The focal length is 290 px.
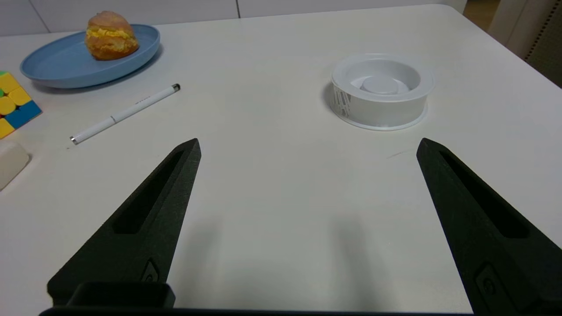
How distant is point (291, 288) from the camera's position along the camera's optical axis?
0.179 metres

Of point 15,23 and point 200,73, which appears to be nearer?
point 200,73

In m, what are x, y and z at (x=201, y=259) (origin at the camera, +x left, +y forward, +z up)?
(0.057, 0.198, -0.070)

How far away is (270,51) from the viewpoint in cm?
44.0

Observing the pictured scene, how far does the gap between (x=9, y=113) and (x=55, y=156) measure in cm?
9.6

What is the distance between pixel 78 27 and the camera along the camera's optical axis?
590mm

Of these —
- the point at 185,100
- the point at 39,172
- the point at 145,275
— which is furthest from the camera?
the point at 185,100

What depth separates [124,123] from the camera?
330 millimetres

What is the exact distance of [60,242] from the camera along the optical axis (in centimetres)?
21.8

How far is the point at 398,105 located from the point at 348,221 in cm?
12.5

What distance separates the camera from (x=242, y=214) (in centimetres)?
22.3

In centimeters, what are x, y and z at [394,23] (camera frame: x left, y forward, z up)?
(-19.1, 48.4, 23.3)

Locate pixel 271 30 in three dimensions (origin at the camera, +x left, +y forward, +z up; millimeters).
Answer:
(22, 506, 231)

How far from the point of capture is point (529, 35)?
776 mm

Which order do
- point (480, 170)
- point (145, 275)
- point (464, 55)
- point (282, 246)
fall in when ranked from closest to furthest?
point (145, 275) < point (282, 246) < point (480, 170) < point (464, 55)

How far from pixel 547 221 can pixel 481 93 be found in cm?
17.1

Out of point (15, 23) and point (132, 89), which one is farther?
point (15, 23)

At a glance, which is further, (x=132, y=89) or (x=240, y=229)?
(x=132, y=89)

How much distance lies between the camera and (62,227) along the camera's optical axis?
0.749ft

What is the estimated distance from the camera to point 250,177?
0.251 meters

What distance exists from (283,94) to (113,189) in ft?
0.677

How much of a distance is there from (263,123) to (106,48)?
31.1cm

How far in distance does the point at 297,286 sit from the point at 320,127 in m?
0.164
